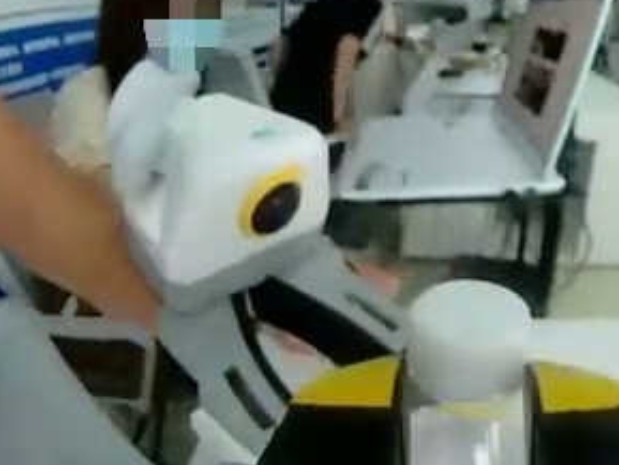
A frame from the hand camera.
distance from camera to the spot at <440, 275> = 1860 millimetres
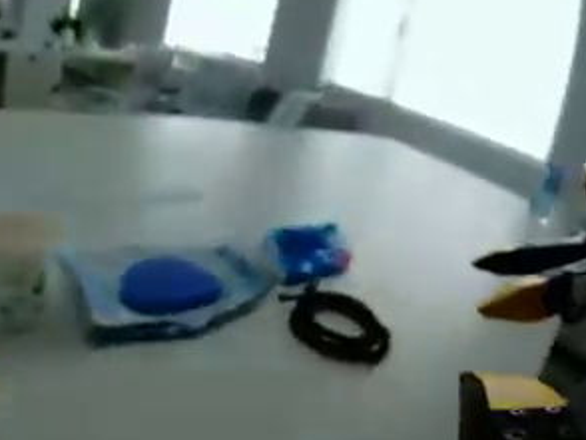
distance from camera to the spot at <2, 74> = 2420 millimetres
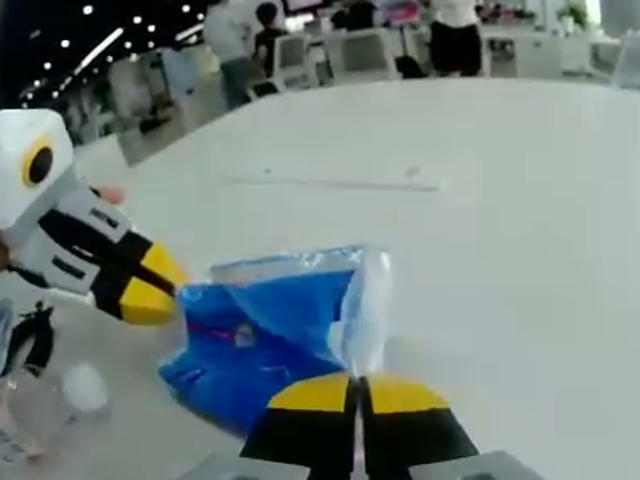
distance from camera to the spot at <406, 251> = 246 millimetres
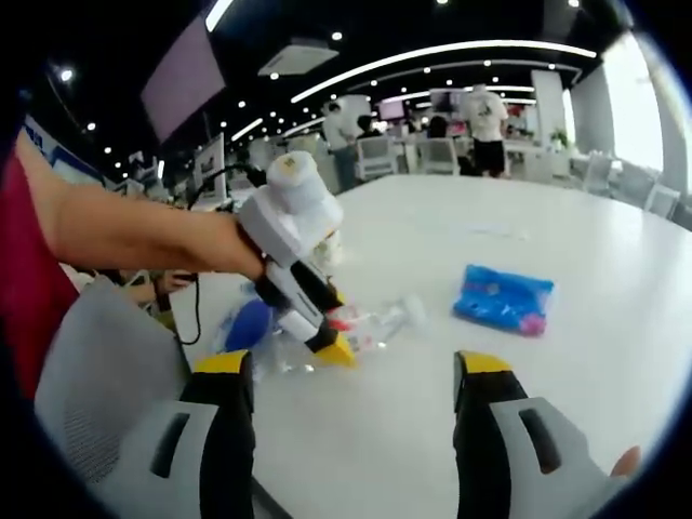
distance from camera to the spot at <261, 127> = 4448 millimetres
